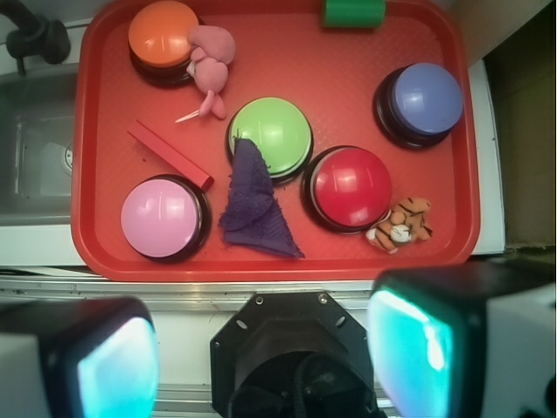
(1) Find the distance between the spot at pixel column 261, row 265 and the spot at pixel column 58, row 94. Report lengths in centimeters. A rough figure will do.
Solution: 29cm.
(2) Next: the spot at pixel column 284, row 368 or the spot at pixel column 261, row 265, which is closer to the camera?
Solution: The spot at pixel column 284, row 368.
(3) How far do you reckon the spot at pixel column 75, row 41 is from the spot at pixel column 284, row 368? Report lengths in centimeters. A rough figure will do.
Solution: 39cm.
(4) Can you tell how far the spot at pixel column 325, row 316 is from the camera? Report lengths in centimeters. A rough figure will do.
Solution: 26cm.
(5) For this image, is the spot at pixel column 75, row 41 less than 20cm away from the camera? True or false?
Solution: False.
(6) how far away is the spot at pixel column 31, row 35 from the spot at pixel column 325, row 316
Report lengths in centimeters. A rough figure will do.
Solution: 41cm.
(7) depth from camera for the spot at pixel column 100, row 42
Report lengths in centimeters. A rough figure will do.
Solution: 29cm.
